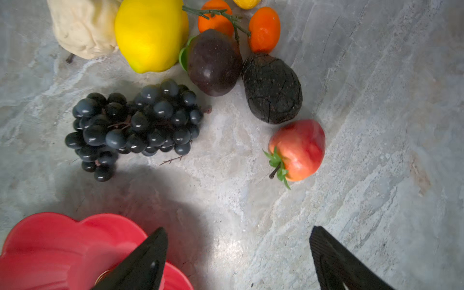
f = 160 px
In terms of the image's left and right, which way does the fruit bowl at 58,253 go to reach the toy fruit at 297,144? Answer: right
So the gripper's too close to the fruit bowl at 58,253 — which way should it move in the image, up or down? Answer: up
Please state whether the fruit bowl at 58,253 is down or up from the toy fruit at 297,144 in the image frame. Answer: down
